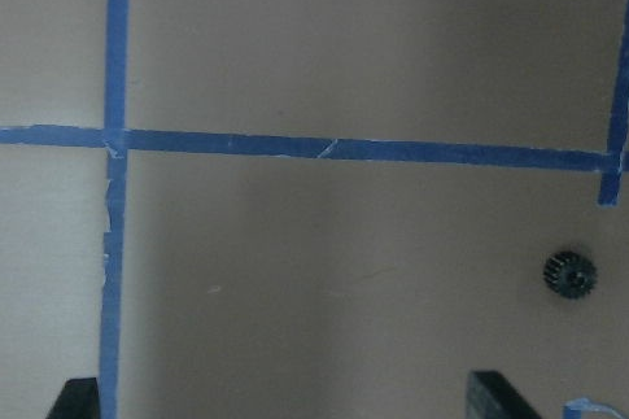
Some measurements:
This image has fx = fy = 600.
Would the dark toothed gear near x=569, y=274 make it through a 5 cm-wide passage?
Yes
